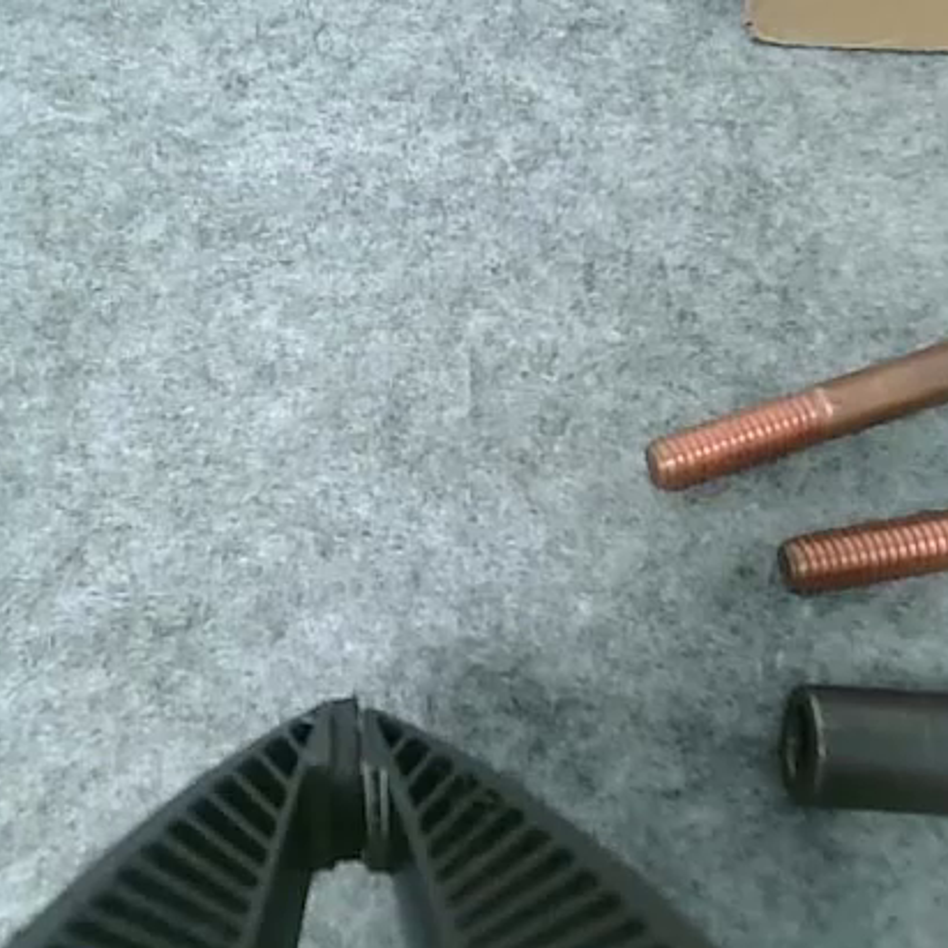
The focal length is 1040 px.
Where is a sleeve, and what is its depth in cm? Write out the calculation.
Position in the image: (926, 748)
Endpoints: (920, 812), (927, 690)
Span in the image = √((927 - 920)² + (812 - 690)²) = 122 px
Actual span ≈ 1.7 cm
Depth = focal length × actual span / span in the image = 1040 × 1.7 / 122 = 14.5 cm
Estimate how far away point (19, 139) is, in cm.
21.3
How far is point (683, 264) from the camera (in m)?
0.193
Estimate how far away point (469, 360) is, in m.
0.188
